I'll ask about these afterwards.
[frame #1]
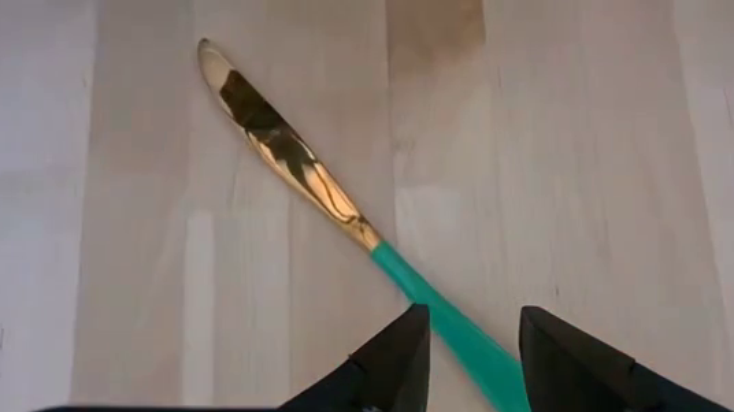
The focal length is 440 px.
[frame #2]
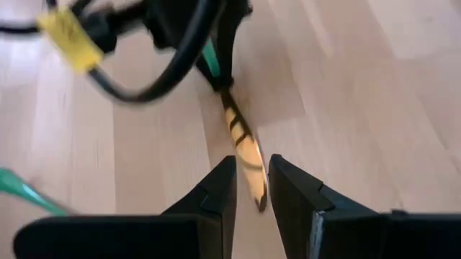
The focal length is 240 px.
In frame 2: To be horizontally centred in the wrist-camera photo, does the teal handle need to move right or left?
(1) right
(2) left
(1) right

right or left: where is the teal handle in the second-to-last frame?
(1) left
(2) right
(2) right

